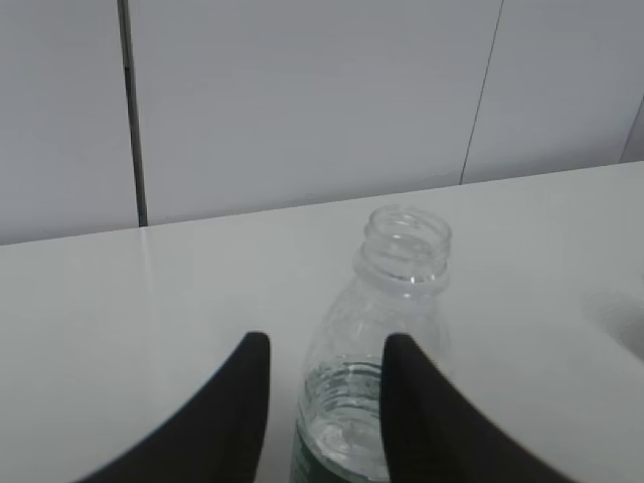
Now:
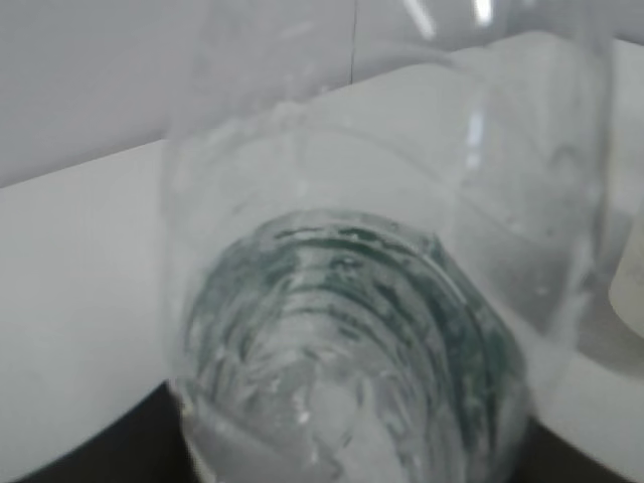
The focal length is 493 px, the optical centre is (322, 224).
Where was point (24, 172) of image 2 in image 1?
[209, 210]
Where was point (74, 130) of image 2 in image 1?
[249, 186]
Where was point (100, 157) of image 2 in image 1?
[260, 208]
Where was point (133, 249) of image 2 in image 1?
[279, 278]
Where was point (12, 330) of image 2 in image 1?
[197, 314]
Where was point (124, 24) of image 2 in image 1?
[301, 118]
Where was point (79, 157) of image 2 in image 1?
[247, 206]
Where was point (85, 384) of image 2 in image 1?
hidden
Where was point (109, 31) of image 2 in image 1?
[290, 122]
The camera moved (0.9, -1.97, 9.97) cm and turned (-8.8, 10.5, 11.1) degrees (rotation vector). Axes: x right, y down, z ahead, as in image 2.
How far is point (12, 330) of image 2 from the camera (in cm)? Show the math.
In image 1: (197, 314)
Lens distortion: small
With the camera's turn undone = (197, 314) rotated by (8.8, -10.5, -11.1) degrees = (113, 273)
Parallax in x = 113 - 12 = 101 px
Pixels from centre = 113 - 322 = -209 px
Depth = (focal length * move right - pixels from centre * move ahead) / parallax = (493 * 0.9 - (-209) * 9.97) / 101 = (443.7 - (-2083.73)) / 101 = 2527.43 / 101 = 25.0 cm
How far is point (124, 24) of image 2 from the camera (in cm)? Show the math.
In image 1: (301, 118)
Lens distortion: small
With the camera's turn undone = (301, 118) rotated by (8.8, -10.5, -11.1) degrees = (176, 47)
Parallax in x = 176 - 124 = 52 px
Pixels from centre = 176 - 322 = -146 px
Depth = (focal length * move right - pixels from centre * move ahead) / parallax = (493 * 0.9 - (-146) * 9.97) / 52 = (443.7 - (-1455.62)) / 52 = 1899.32 / 52 = 36.5 cm
